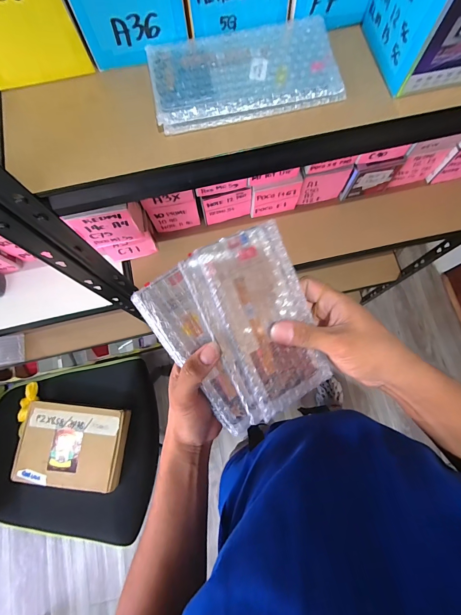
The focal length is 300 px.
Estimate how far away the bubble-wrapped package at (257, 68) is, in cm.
28.2
